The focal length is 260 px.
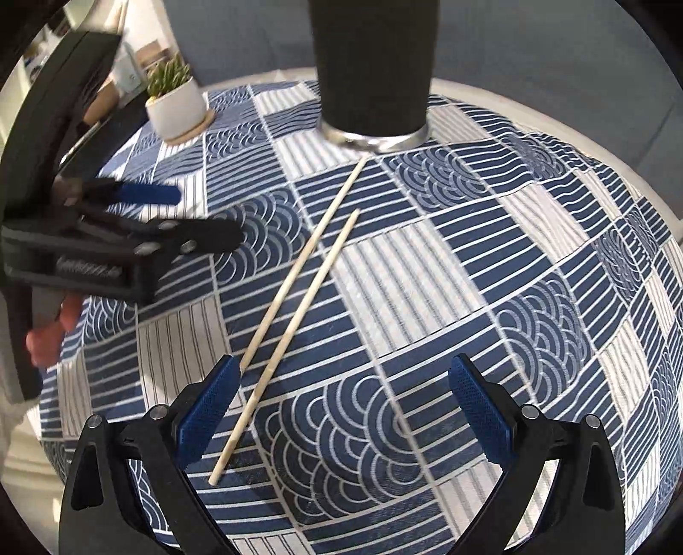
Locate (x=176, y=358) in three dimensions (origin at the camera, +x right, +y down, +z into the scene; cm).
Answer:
(-10.3, 4.6, 13.7)

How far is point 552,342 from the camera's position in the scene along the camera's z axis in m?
0.12

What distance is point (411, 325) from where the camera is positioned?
0.14 m

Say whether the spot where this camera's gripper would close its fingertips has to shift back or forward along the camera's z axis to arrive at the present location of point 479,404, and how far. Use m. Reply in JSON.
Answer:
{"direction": "back", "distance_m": 0.051}

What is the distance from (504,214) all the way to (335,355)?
0.536 ft

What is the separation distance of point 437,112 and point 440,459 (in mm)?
326

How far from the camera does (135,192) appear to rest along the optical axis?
0.469 feet

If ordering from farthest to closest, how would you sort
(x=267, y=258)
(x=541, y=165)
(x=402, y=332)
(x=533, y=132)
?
(x=533, y=132)
(x=541, y=165)
(x=267, y=258)
(x=402, y=332)

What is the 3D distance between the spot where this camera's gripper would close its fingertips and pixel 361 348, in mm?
12

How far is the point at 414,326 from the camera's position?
0.14 m

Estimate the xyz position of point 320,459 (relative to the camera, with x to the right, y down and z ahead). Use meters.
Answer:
(-0.010, 0.087, 0.110)

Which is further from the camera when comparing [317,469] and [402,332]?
[402,332]

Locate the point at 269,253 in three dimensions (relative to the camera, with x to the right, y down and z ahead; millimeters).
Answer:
(-46, -20, 166)

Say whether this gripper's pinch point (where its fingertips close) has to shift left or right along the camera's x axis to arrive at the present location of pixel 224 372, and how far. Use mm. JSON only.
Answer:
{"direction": "left", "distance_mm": 48}

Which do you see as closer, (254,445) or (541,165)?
(254,445)

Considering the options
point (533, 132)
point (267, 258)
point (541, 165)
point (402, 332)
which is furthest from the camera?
point (533, 132)

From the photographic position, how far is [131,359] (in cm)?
13.7

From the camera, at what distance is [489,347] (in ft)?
0.42

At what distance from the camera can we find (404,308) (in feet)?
0.47

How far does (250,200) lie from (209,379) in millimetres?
148

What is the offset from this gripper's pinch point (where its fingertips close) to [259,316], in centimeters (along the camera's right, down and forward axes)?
(-4.8, -1.8, 1.8)

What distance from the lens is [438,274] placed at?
0.498ft

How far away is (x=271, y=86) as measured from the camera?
0.986 feet

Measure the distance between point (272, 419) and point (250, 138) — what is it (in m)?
0.26

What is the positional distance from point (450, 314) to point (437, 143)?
0.564ft

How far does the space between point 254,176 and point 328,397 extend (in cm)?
18.4

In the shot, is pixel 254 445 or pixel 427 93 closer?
pixel 254 445
